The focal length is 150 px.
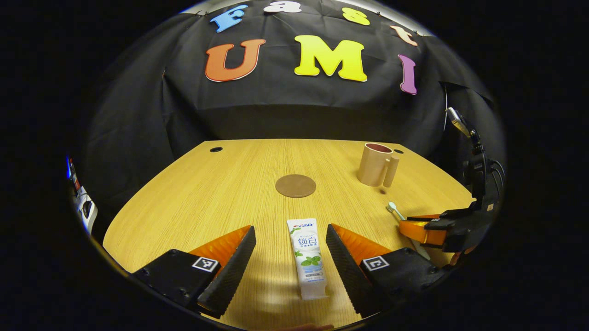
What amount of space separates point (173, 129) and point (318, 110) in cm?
69.2

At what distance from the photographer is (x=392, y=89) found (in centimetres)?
52.6

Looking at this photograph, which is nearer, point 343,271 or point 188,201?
point 343,271

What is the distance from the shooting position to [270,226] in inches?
8.13

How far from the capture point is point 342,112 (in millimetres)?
598

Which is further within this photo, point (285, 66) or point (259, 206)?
point (285, 66)

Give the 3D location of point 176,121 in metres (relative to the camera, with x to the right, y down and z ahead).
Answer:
(-0.557, -0.247, 0.488)

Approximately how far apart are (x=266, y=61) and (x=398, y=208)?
29.32 inches

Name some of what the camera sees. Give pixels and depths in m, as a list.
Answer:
- desk (221, 193): 0.276 m

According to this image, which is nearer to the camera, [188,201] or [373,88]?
[188,201]

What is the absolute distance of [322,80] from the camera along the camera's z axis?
528 millimetres

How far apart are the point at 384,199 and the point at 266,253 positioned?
0.847 ft

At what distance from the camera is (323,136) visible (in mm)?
653

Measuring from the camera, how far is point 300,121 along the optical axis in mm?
615

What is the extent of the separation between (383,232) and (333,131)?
0.555 metres

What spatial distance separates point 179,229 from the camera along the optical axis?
16.8cm

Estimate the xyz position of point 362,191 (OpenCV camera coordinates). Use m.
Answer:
(0.153, 0.062, 0.292)

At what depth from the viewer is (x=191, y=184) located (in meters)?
0.299
